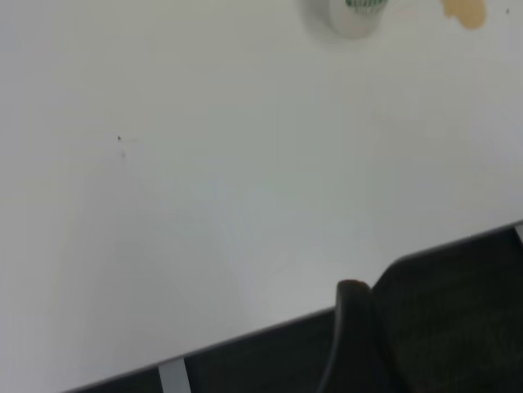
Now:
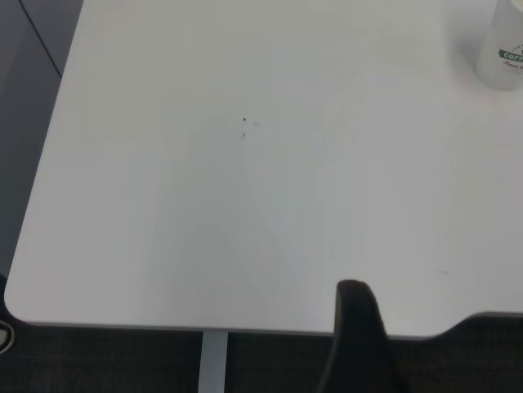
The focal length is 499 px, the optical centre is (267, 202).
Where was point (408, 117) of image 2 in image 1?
[281, 88]
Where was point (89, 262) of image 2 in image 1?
out of view
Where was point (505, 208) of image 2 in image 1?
[394, 150]
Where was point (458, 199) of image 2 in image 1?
[350, 154]
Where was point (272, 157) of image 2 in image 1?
[161, 168]
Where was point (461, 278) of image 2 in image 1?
[374, 229]
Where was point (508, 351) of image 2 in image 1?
[440, 266]
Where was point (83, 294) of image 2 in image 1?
[4, 375]
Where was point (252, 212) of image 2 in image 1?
[157, 230]
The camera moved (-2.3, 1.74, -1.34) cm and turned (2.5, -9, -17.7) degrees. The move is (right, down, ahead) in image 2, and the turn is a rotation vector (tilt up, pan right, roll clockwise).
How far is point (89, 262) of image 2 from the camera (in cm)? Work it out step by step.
Same point in image 1: out of view, so can't triangulate
Estimated depth ≈ 51.2 cm
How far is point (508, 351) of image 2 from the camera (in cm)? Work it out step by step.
Same point in image 1: (440, 266)
Lens distortion: small
Without the rotation = (440, 266) rotated by (-2.5, 9, 17.7) degrees = (500, 359)
Shift in x = 500 - 508 = -8 px, too small to triangulate
Estimated depth ≈ 128.8 cm
